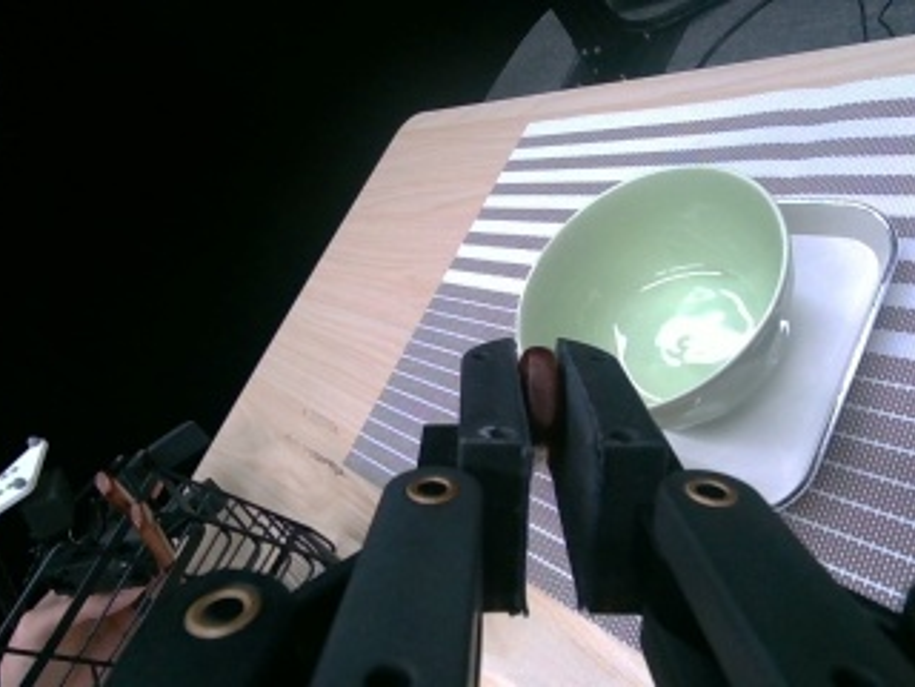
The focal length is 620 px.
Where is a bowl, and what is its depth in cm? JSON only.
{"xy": [659, 279], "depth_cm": 31.6}
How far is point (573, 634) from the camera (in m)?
0.280
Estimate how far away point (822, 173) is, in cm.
31.3
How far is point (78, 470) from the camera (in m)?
1.082
